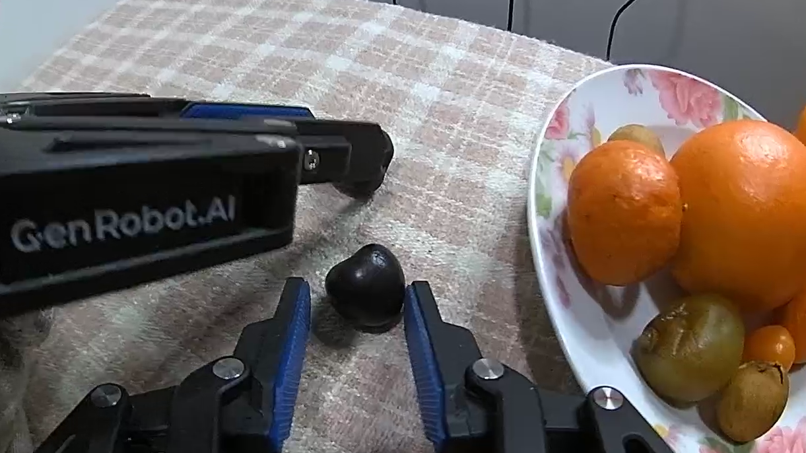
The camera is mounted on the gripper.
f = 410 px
With image x growing to the right, if the target is the round orange located at x=625, y=209 and the gripper is at the small dark rounded fruit located at x=365, y=286, is the error (target x minus gripper x) negative or positive?
Positive.
Seen from the camera, is the motion left or right when the hand shifts sideways from where the small dark rounded fruit located at x=365, y=286 is to where the round orange located at x=625, y=209 is?
Right.
Suppose the floral plate located at x=599, y=321 and a cup placed at the exact middle of the image trade positions. Which way does the cup travel, right or left?
Right.
In which direction, right or left, would the floral plate located at x=599, y=321 travel across the frame if it were brought toward the middle?
Left.
